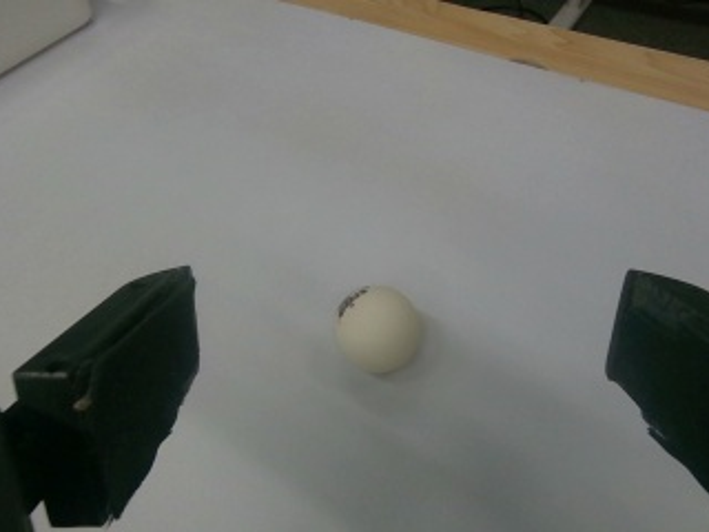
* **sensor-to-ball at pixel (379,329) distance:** 21 centimeters
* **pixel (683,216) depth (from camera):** 28 centimeters
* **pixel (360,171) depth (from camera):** 32 centimeters
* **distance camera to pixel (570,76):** 36 centimeters
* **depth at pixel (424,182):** 31 centimeters
